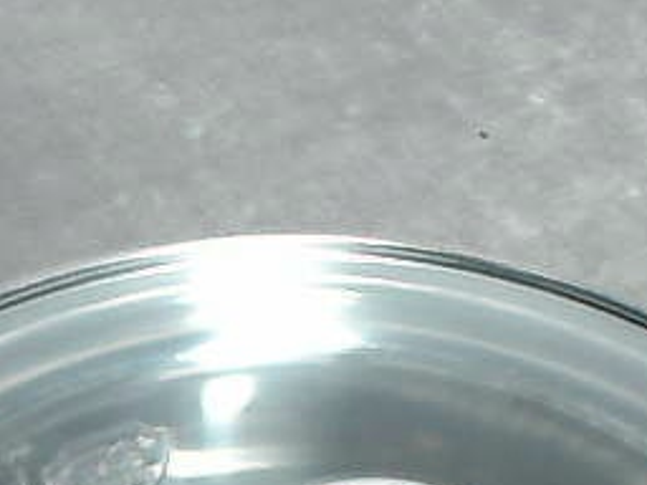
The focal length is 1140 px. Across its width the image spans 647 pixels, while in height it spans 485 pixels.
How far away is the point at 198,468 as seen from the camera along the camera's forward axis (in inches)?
8.73

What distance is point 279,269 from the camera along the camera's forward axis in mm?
238

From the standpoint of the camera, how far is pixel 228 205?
1.485 feet

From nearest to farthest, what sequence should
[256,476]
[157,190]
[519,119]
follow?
[256,476] → [157,190] → [519,119]

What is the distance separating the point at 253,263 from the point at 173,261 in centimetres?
1.7

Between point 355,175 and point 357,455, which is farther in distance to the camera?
point 355,175

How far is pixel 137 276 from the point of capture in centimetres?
23.6

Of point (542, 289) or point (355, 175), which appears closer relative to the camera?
point (542, 289)

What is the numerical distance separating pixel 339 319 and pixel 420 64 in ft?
1.018

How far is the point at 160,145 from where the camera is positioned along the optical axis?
47.8 centimetres

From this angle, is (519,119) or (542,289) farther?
(519,119)

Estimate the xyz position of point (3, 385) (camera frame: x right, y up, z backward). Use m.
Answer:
(-0.061, -0.028, -0.222)

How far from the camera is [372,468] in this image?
22.3cm

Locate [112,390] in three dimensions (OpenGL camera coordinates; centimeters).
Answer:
(-4.1, -2.9, -22.6)

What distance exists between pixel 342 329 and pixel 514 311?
36 millimetres

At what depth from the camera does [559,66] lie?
52.9 centimetres

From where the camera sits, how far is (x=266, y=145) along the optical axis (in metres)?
0.481

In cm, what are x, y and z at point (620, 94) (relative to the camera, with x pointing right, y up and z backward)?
(13.2, 6.5, -51.7)

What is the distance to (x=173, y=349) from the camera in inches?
9.06

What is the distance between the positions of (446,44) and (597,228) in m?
0.132

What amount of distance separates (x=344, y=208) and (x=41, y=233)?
115 millimetres

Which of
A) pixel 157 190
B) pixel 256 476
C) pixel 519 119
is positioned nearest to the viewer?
pixel 256 476

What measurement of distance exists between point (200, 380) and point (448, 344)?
0.166 feet
